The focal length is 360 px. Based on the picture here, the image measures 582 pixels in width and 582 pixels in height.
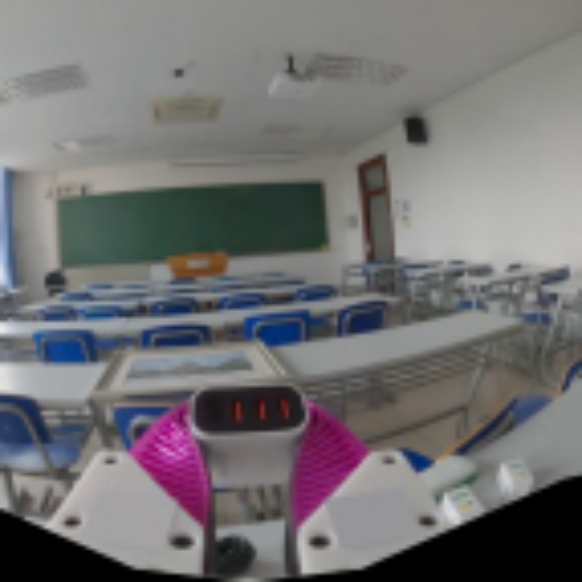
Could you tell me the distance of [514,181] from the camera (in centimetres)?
344.6

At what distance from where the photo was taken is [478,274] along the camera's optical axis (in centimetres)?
388.5

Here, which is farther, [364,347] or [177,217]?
[177,217]

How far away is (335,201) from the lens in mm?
7700

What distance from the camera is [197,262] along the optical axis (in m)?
5.503

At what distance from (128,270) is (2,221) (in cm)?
283.4

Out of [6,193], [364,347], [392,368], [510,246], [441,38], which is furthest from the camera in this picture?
[6,193]

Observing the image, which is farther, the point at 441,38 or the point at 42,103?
the point at 42,103

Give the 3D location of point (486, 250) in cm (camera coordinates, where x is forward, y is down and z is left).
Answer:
(412.2, -46.6, -256.9)

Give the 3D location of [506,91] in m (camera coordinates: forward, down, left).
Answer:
(3.147, -2.258, -2.695)

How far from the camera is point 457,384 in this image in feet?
8.610

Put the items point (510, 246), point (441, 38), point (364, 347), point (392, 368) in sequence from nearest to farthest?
point (392, 368) → point (364, 347) → point (441, 38) → point (510, 246)

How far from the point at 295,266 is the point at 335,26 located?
532.8 cm

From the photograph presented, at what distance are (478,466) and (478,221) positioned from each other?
439.8cm

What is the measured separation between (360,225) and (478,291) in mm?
4385

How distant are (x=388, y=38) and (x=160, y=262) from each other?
5.619 m

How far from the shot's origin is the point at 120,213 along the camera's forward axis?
20.622 ft

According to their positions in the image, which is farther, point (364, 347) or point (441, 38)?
point (441, 38)

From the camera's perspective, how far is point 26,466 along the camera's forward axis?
910 mm

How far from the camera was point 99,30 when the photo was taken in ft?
6.397

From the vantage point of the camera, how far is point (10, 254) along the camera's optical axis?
5.301m

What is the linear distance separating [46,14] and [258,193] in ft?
18.922

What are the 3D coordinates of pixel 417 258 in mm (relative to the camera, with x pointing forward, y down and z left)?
(5613, -500, -2094)
